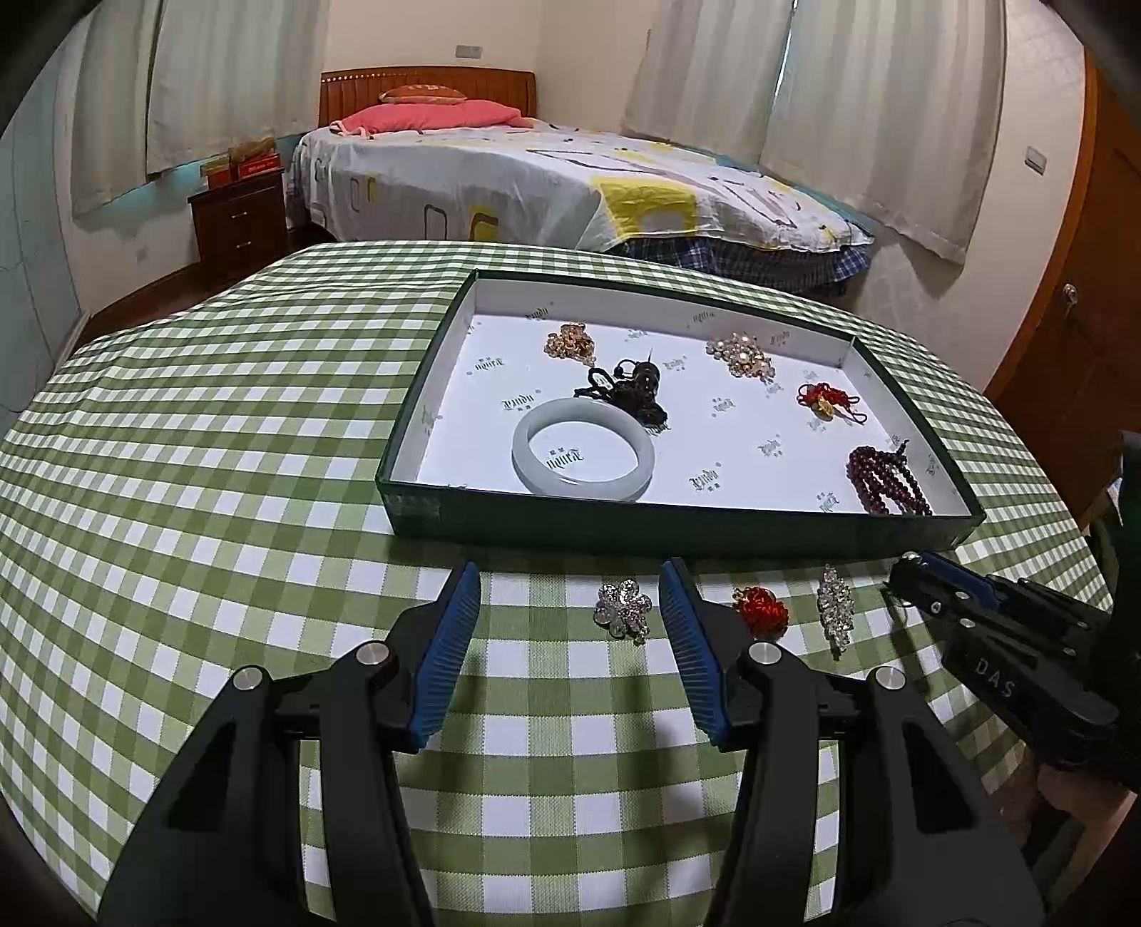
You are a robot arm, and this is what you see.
Operator: If pixel size alone were used to judge real size, would that method underestimate or overestimate the silver flower brooch near 624,609 relative to the black pendant?
Robot: overestimate
Operator: If a ripple spread out evenly in all directions from the camera, which object would it pass first, the black pendant or the red knot charm?
Robot: the red knot charm
Operator: If the red knot charm were slid straight up to the top edge of the photo, would it still be in the right half?
Robot: yes
Operator: Going sideways from the left border of the picture to the black pendant, would the path cross the long crystal brooch near 836,607's horizontal position?
Robot: no
Operator: If this photo were flipped upside down, would the black pendant appear above the red knot charm?
Robot: no
Operator: Is the green checked cloth near 213,427 less or more of a hazard to an arm working on the right side of the view than to one on the left?
Robot: less
